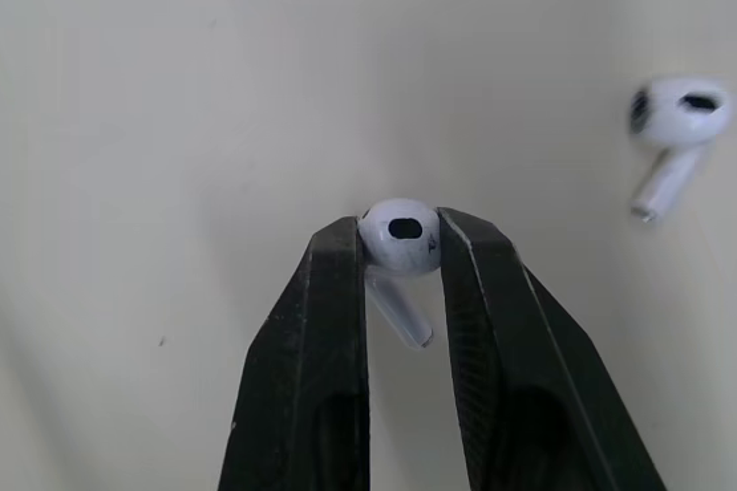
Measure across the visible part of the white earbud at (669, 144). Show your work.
Real span: about 1.7 cm
Edges: (629, 116), (697, 163)
Span in the image = sqrt((697 - 629)^2 + (163 - 116)^2) = 83 px
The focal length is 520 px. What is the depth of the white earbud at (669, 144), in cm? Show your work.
Depth = focal length * real span / span in the image = 520 * 1.7 / 83 = 10.7 cm
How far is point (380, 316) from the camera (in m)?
0.11
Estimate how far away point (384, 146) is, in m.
0.11
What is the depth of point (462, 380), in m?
0.07
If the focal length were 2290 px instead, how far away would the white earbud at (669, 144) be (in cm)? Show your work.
Depth = focal length * real span / span in the image = 2290 * 1.7 / 83 = 46.9 cm
